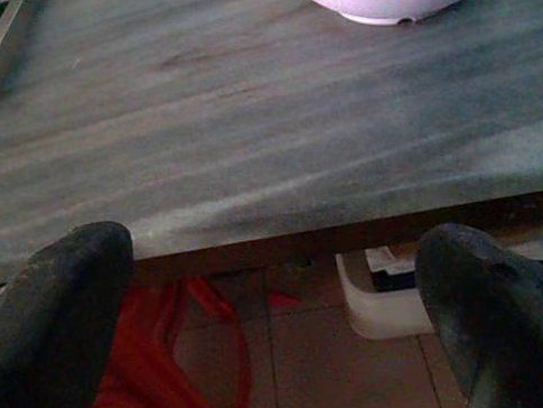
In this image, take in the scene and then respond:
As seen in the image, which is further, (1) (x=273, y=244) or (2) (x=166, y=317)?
(2) (x=166, y=317)

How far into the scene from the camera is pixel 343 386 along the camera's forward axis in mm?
800

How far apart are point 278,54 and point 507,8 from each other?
107 mm

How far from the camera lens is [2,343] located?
58mm

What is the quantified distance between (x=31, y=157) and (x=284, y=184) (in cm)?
12.0

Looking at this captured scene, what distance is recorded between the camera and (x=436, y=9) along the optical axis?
0.207 meters

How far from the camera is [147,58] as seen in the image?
241mm

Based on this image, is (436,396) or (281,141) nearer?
(281,141)

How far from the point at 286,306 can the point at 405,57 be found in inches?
28.74

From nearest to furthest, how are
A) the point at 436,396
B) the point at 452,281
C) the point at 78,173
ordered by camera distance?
the point at 452,281 < the point at 78,173 < the point at 436,396

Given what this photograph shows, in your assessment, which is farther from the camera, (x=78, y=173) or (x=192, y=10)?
(x=192, y=10)

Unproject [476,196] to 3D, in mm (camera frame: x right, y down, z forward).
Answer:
(69, -2, 157)

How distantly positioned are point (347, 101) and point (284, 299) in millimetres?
737

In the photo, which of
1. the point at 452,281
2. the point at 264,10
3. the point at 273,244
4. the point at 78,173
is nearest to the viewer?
the point at 452,281

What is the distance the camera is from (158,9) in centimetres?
27.4

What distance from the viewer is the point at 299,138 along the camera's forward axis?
0.185 m

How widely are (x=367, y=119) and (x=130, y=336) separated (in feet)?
1.113

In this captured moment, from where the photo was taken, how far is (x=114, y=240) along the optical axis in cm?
9.1

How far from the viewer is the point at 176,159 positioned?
0.616 feet

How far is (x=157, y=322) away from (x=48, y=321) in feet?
1.395

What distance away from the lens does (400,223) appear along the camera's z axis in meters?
0.155

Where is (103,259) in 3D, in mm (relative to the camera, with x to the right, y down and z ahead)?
(-31, 10, 83)

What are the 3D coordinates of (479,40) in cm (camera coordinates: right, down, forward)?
(9.1, -7.1, 20.7)
